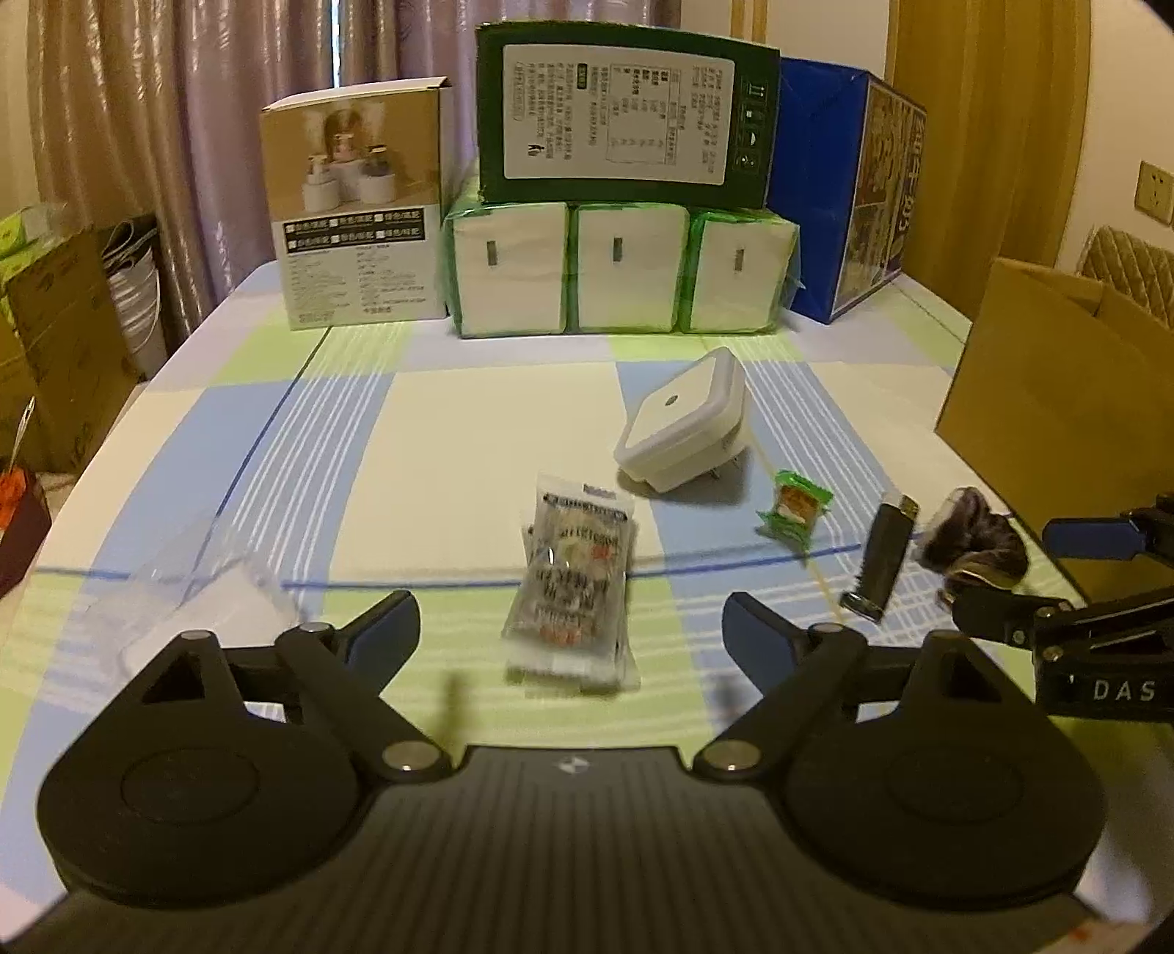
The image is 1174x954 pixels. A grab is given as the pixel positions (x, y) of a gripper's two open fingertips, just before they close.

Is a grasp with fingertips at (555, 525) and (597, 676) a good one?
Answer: No

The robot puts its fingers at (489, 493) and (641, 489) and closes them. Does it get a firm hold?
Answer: No

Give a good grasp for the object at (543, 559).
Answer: [[501, 576], [652, 589]]

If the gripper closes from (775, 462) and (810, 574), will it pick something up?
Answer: Yes

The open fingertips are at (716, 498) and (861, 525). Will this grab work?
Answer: No

